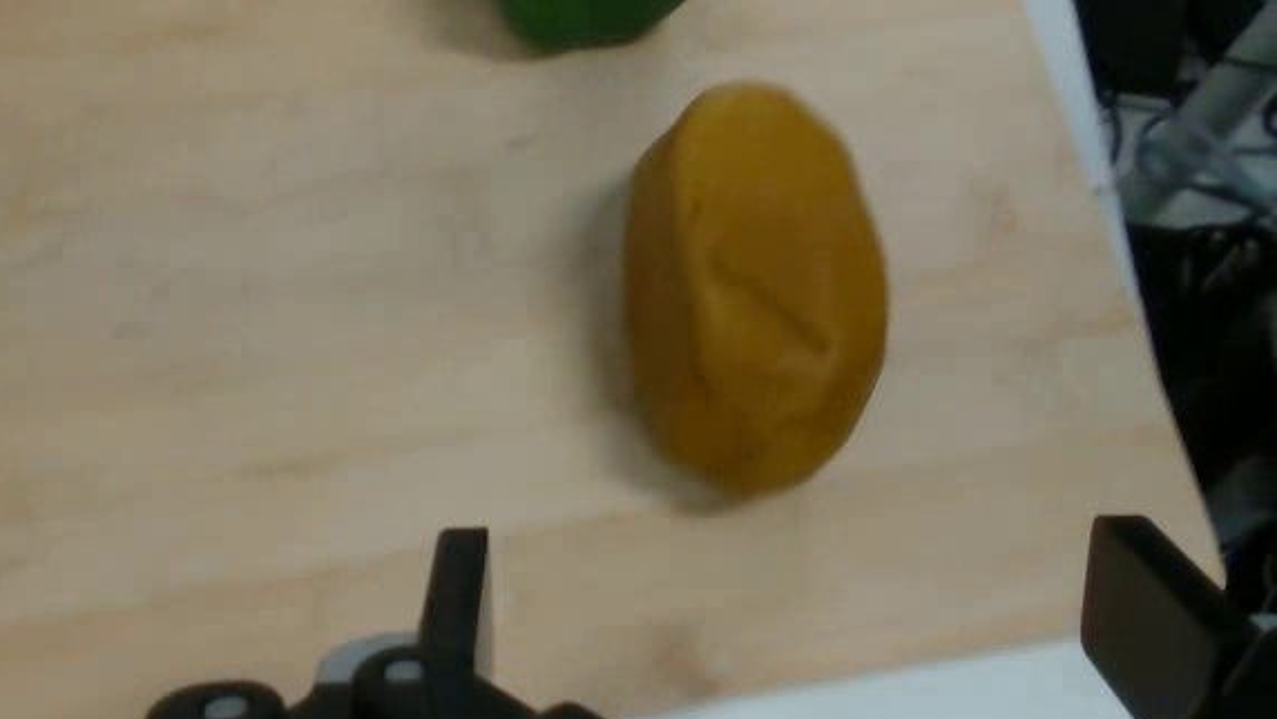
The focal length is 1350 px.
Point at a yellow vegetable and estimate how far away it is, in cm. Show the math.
Position in the image: (753, 248)
Opposite edges: (740, 85), (769, 488)
Span in pixels = sqrt((769 - 740)**2 + (488 - 85)**2) = 404 px
Real span ~ 8.8 cm
Distance from the camera = focal length * real span / span in pixels = 1350 * 8.8 / 404 = 29.4 cm
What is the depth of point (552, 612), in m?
0.292
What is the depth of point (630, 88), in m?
0.337
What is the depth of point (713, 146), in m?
0.283
